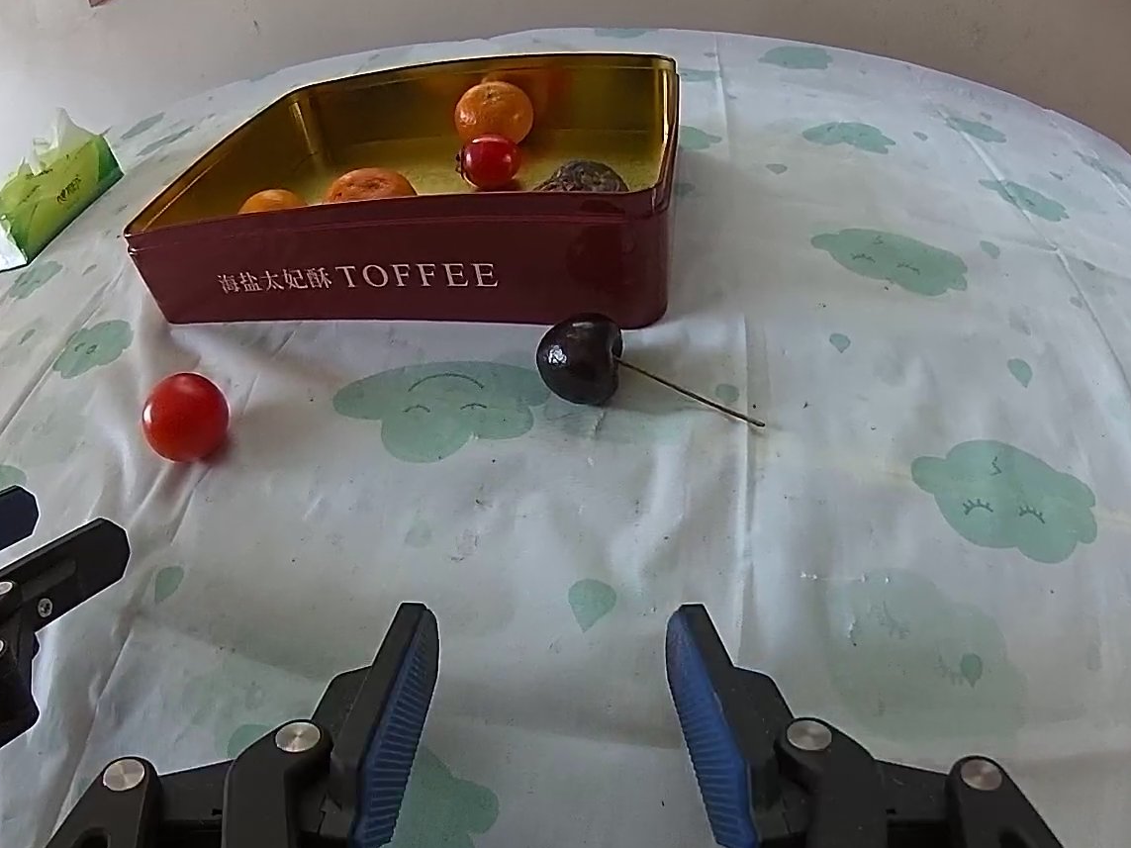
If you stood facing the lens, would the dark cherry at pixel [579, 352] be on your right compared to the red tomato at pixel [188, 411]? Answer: no
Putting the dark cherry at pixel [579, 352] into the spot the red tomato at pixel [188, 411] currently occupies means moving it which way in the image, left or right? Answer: left
